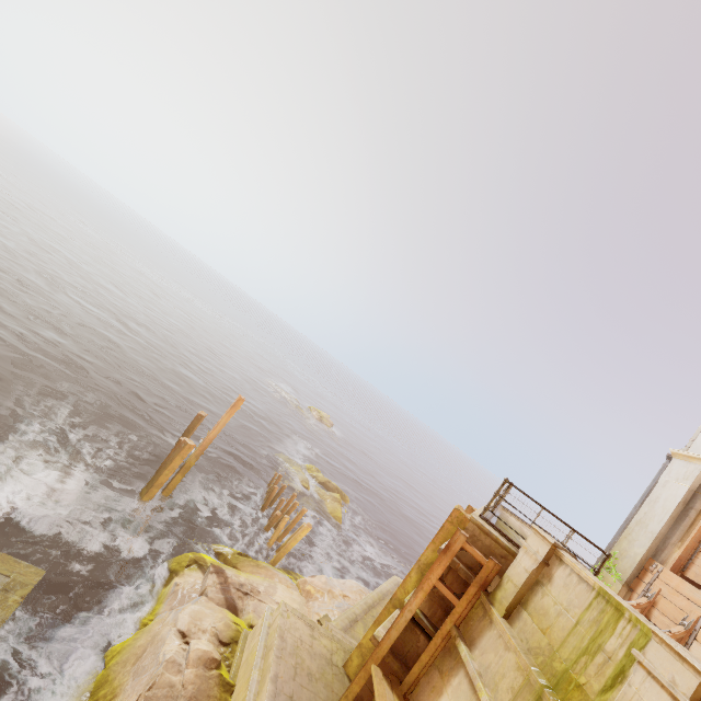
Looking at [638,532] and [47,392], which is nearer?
[638,532]

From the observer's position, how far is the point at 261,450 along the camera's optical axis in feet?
94.1

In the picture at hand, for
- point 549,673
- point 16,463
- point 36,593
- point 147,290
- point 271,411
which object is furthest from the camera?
point 147,290

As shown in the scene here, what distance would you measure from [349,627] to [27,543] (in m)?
9.83

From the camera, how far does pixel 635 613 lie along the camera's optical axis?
4.44m

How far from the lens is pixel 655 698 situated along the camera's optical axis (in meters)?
3.76

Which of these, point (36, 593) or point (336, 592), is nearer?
point (36, 593)

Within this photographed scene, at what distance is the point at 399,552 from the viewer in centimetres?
2862

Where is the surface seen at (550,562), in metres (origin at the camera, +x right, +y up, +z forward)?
(3.36, -3.56, 5.89)

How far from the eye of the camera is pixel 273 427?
36.4m

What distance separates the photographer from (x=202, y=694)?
24.3 feet

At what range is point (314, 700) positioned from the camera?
24.1 ft

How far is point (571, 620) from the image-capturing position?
5.06m

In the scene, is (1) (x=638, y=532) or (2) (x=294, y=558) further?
(2) (x=294, y=558)

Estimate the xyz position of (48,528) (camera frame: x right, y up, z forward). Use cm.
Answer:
(-948, -559, 1102)

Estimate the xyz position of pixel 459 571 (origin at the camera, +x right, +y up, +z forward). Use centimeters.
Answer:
(213, -431, 685)

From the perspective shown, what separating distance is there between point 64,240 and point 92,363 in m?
40.5

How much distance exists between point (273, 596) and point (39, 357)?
60.3 ft

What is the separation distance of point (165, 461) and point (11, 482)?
4.44m

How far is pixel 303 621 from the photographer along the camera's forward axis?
9125mm

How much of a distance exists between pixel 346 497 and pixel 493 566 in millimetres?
23156

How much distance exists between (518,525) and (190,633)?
10.5 m

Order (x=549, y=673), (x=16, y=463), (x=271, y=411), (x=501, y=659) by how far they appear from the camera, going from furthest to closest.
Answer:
(x=271, y=411) → (x=16, y=463) → (x=501, y=659) → (x=549, y=673)
